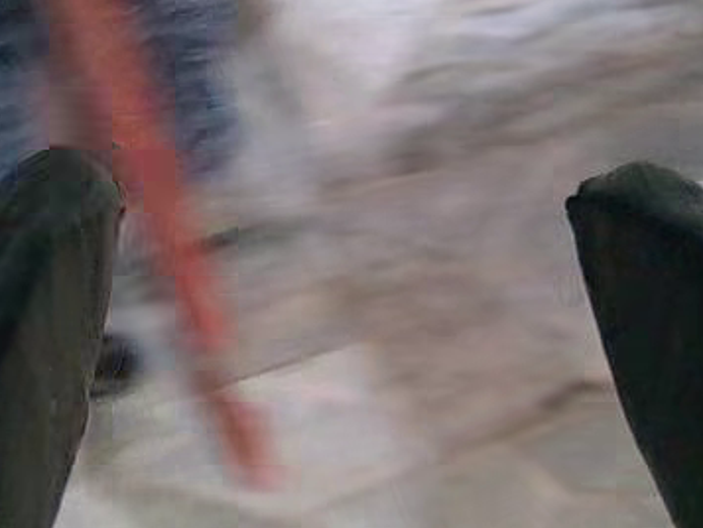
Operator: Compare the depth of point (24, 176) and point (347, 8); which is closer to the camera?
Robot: Closer: point (24, 176)
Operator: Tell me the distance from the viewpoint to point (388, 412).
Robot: 90.1 cm, roughly.
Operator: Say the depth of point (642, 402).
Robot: Looks like 8.6 cm.
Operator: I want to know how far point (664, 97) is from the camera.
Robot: The depth is 96.2 cm.
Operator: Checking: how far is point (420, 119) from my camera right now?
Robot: 92.6 cm from the camera.
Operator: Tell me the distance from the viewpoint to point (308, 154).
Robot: 90.9 cm or so.
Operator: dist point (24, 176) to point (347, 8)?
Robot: Just about 89.1 cm.
